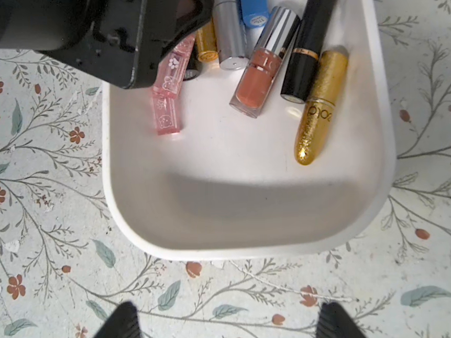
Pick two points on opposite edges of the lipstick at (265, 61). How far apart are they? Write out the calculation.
Physical size ~ 7.8 cm
Opposite edges: (242, 112), (289, 9)
Size in pixels = sqrt((289 - 242)**2 + (112 - 9)**2) = 113 px
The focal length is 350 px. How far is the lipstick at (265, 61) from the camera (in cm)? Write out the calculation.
Depth = focal length * physical size / size in pixels = 350 * 7.8 / 113 = 24.2 cm
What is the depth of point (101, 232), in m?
0.28
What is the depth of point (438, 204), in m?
0.23
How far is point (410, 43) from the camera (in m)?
0.25
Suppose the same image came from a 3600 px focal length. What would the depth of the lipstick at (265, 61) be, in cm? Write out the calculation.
Depth = focal length * physical size / size in pixels = 3600 * 7.8 / 113 = 248.5 cm
